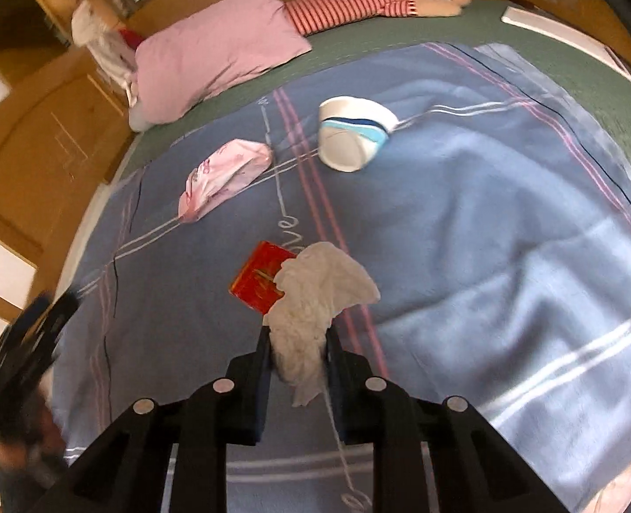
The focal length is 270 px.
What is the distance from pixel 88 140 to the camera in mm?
526

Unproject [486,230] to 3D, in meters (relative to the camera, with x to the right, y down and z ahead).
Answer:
(0.145, -0.023, 0.196)

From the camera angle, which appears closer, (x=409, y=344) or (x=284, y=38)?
(x=409, y=344)

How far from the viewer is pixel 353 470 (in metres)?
0.14

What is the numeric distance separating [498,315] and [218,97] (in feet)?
2.38

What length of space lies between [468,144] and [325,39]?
2.044 feet

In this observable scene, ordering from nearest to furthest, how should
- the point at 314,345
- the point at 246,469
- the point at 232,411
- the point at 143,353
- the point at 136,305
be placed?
the point at 232,411, the point at 314,345, the point at 246,469, the point at 143,353, the point at 136,305

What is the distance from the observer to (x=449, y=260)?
198 millimetres

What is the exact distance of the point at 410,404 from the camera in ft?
0.21

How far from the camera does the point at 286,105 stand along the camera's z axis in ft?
1.34

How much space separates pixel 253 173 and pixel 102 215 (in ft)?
1.61

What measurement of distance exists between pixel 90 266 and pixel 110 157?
0.42 m

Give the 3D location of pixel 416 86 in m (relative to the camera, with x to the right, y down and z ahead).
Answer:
(0.151, -0.251, 0.322)

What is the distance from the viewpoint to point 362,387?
0.07 meters

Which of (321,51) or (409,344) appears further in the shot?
(321,51)

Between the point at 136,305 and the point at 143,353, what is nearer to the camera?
the point at 143,353

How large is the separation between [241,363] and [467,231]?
0.20 metres

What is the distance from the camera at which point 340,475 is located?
0.14m

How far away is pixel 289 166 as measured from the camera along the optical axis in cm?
31.7

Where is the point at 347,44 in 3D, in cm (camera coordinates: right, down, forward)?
(8.6, -52.5, 51.3)

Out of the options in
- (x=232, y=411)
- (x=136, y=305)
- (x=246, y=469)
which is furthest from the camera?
(x=136, y=305)

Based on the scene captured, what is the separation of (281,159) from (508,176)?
268mm

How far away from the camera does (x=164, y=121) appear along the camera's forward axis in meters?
0.62
